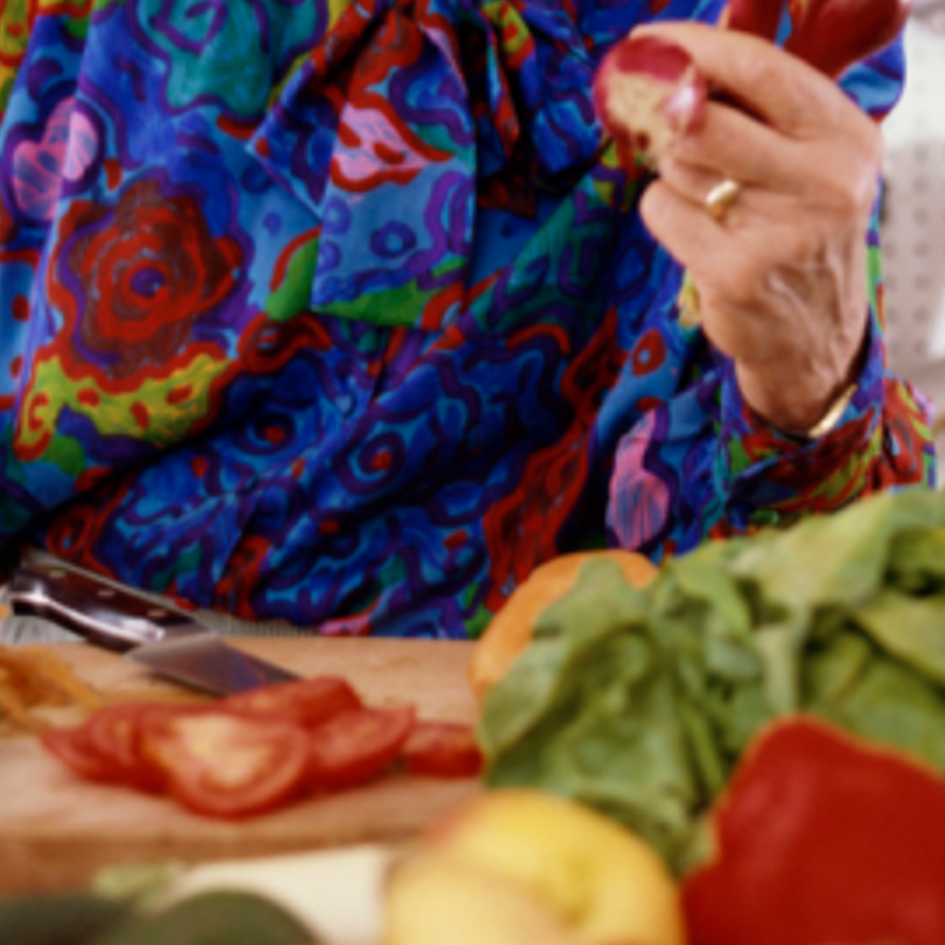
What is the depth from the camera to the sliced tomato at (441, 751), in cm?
69.7
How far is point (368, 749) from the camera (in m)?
0.681
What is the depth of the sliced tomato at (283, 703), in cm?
71.7
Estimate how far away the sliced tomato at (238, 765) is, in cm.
65.4
